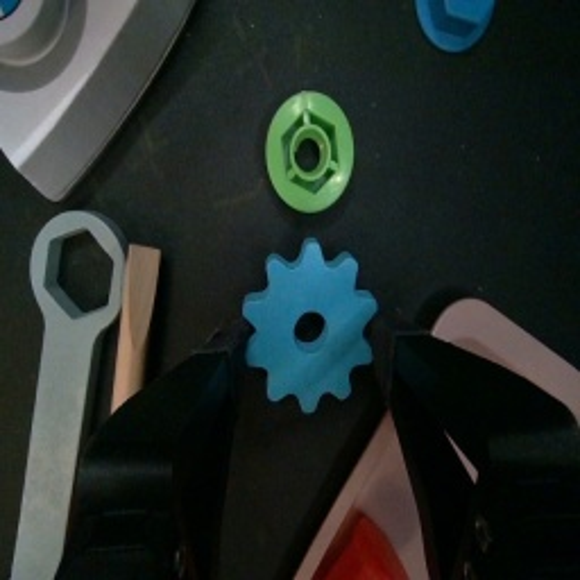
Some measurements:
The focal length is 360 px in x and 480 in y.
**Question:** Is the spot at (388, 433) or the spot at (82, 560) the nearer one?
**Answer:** The spot at (82, 560).

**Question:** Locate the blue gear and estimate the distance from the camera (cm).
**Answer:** (313, 329), 15.1 cm

